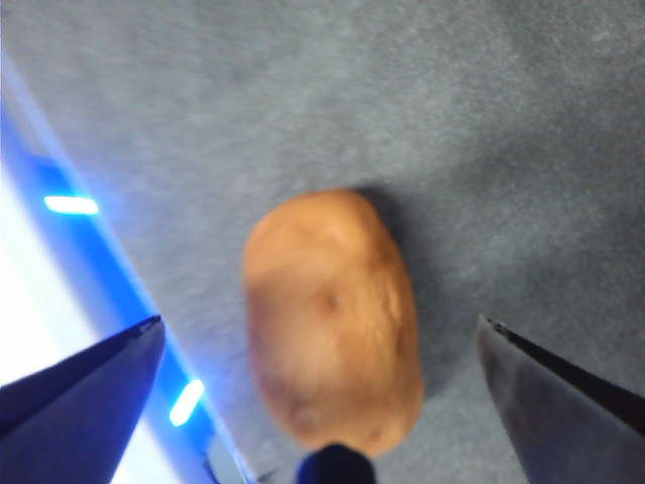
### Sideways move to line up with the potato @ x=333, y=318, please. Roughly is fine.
1 mm to the right

